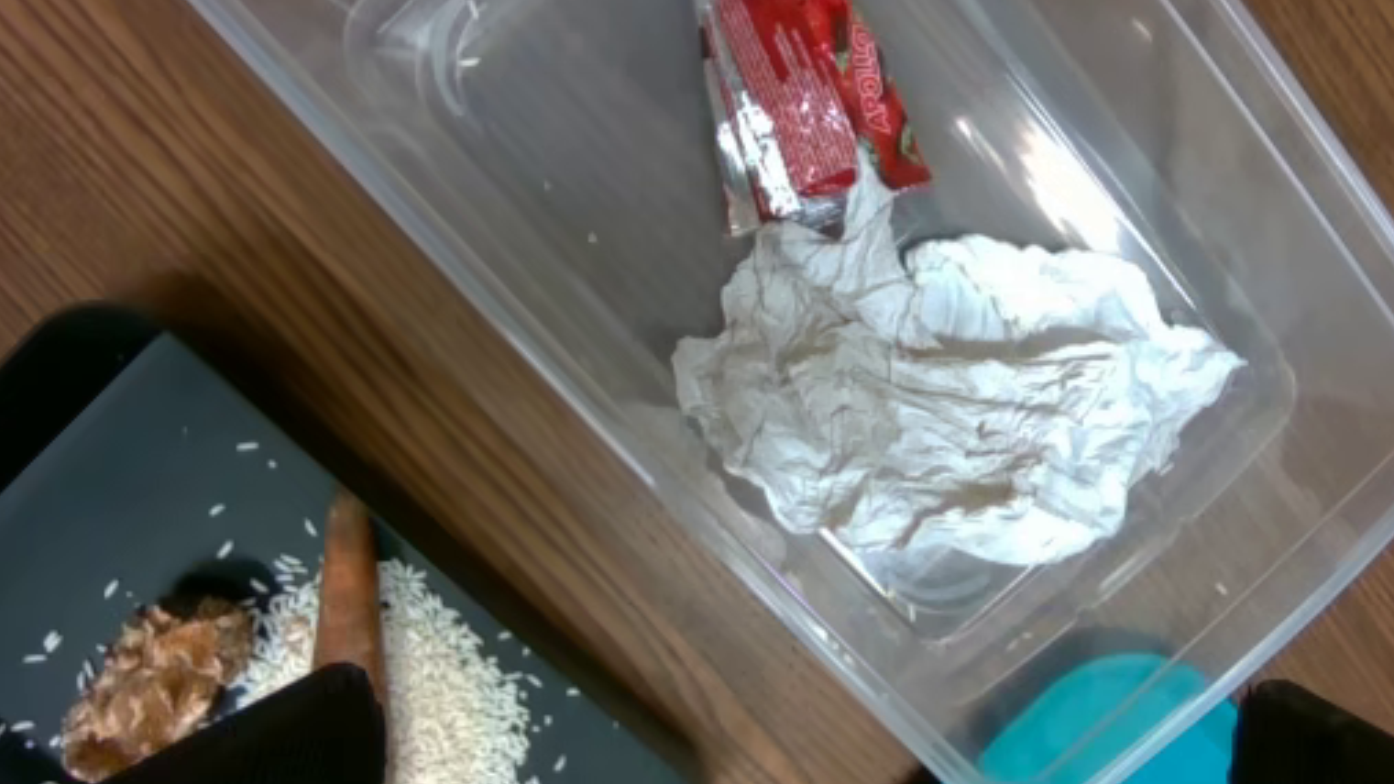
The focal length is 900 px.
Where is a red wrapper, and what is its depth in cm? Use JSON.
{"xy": [804, 97], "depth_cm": 27.1}
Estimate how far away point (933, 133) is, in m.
0.32
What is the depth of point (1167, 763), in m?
0.36
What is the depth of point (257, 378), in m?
0.30
